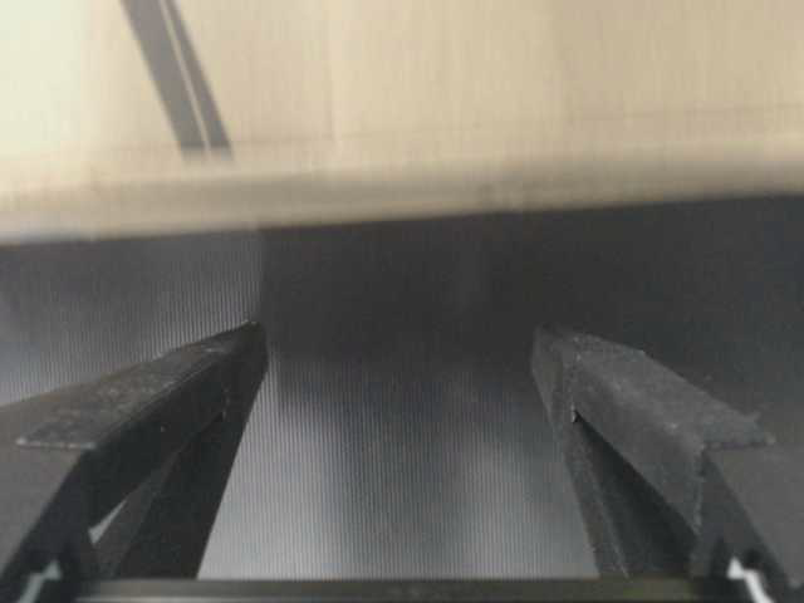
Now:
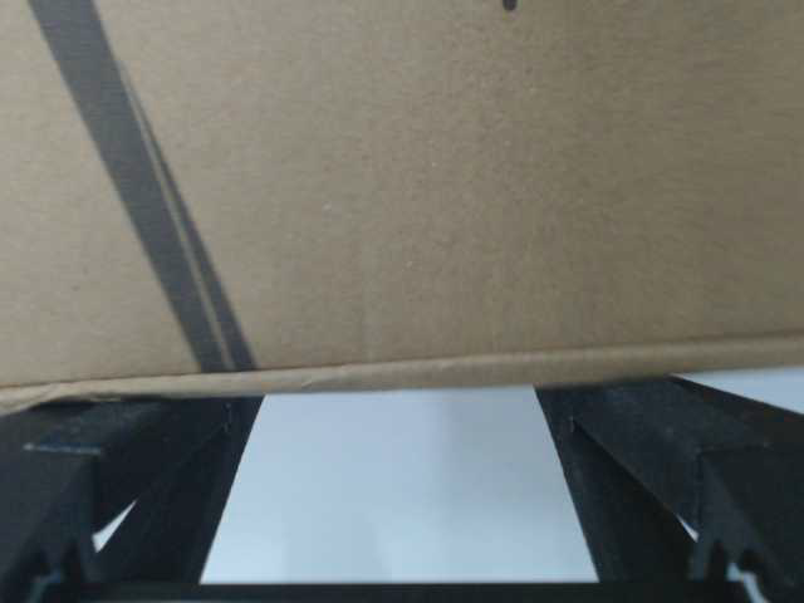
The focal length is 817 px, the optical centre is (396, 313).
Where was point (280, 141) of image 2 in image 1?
out of view
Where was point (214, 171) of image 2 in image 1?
out of view
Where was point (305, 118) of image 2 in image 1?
out of view
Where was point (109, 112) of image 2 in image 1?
out of view
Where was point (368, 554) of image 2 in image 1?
out of view
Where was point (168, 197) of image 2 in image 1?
out of view
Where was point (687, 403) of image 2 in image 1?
on the gripper
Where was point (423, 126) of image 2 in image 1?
out of view
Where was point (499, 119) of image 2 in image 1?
out of view
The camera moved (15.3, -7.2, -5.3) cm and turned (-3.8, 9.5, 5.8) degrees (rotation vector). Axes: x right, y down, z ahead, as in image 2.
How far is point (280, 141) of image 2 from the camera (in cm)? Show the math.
Same point in image 1: out of view, so can't triangulate
Estimated depth ≈ 10.1 cm
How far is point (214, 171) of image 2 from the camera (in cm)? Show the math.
Same point in image 1: out of view, so can't triangulate
Estimated depth ≈ 10.3 cm
